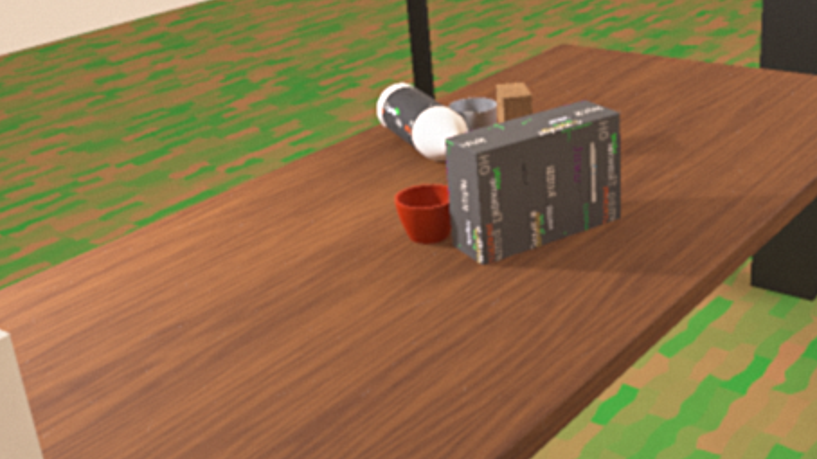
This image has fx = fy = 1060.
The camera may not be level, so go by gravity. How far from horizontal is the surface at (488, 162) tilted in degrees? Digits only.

90

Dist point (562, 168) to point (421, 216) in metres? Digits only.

0.160

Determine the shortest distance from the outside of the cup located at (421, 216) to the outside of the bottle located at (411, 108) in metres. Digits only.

0.137

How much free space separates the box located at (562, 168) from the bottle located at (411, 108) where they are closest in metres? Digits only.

0.165

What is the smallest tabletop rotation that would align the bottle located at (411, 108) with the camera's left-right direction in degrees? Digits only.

67

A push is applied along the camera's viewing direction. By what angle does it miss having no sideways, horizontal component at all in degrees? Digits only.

66

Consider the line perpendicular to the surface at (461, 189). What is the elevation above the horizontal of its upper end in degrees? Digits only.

0

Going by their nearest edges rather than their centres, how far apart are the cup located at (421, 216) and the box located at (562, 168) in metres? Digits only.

0.006

